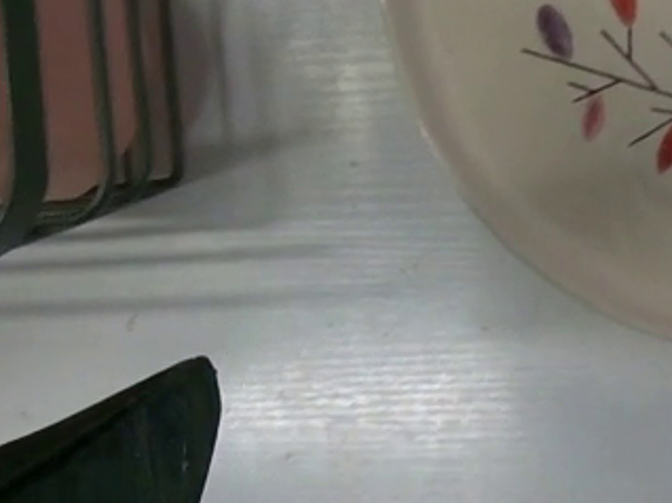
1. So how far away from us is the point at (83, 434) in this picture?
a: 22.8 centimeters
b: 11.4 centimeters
b
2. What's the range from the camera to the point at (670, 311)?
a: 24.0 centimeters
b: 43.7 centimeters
a
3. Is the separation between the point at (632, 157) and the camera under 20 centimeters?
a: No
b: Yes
a
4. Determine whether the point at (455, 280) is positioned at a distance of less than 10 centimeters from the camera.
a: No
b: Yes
a
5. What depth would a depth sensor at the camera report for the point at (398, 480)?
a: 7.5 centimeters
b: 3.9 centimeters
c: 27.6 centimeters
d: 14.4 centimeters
c
